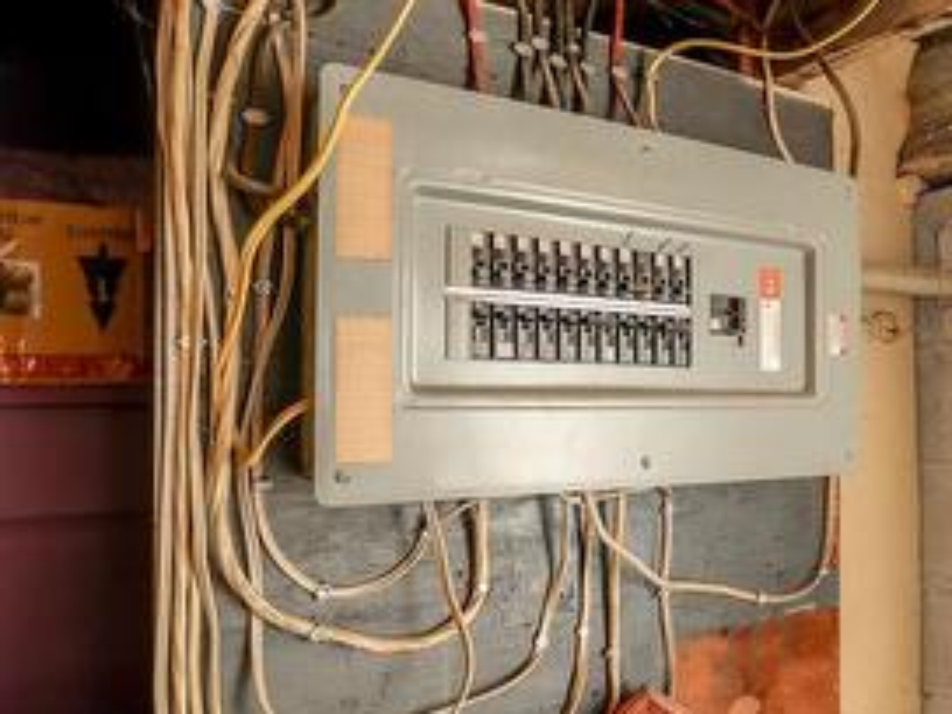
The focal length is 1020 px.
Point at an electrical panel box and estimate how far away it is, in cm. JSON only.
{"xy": [568, 306], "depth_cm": 111.7}
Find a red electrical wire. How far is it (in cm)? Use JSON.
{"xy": [621, 15], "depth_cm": 129.6}
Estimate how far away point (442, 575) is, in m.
1.165
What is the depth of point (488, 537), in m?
1.202
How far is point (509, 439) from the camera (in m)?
1.073
